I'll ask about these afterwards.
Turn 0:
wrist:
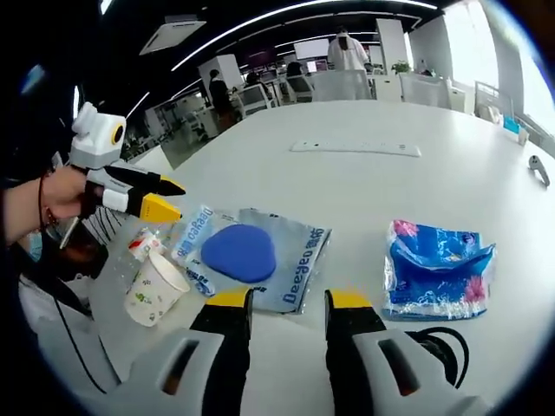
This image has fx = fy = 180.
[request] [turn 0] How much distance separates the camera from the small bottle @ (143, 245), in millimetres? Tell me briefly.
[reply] Somewhere near 217 mm.
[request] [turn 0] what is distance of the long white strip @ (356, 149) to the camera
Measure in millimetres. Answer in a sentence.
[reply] Its depth is about 352 mm.
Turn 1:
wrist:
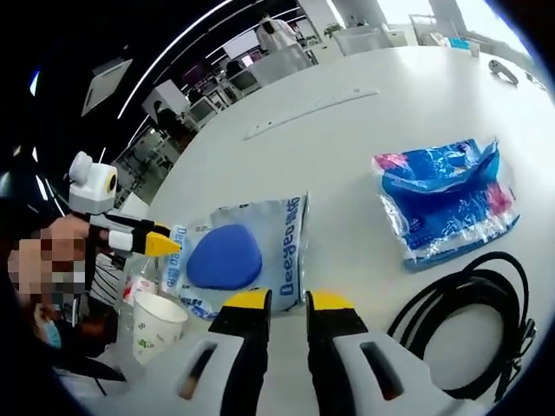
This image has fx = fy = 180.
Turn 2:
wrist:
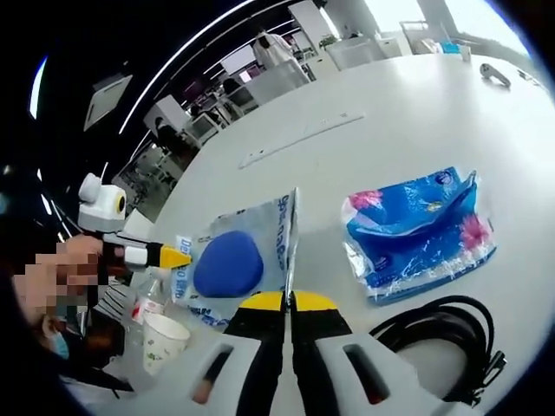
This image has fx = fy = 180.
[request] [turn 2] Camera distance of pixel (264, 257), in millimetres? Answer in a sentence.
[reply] It's about 158 mm away.
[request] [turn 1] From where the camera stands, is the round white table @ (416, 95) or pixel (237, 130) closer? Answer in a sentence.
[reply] The round white table @ (416, 95) is closer.
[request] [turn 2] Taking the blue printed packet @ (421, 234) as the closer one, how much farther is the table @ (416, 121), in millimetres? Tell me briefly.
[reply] Roughly 102 mm farther from the camera.
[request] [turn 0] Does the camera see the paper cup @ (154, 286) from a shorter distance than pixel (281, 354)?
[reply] no
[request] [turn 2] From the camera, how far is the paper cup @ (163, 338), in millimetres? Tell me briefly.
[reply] Roughly 136 mm.
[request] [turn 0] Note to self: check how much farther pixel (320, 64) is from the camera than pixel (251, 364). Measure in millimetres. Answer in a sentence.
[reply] That's about 2228 mm.
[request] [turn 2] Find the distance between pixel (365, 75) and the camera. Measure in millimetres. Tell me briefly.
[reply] 474 mm, roughly.
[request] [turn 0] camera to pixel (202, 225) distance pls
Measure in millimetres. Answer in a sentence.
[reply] I'd say 263 mm.
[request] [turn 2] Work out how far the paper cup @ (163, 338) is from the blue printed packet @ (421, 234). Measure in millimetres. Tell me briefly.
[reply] roughly 280 mm
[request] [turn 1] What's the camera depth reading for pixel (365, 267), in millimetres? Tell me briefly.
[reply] About 121 mm.
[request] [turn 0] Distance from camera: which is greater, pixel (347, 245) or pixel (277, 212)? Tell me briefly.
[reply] pixel (277, 212)
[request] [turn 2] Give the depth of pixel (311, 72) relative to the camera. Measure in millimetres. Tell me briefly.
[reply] 2196 mm from the camera.
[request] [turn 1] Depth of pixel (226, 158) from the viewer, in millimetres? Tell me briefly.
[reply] Approximately 367 mm.
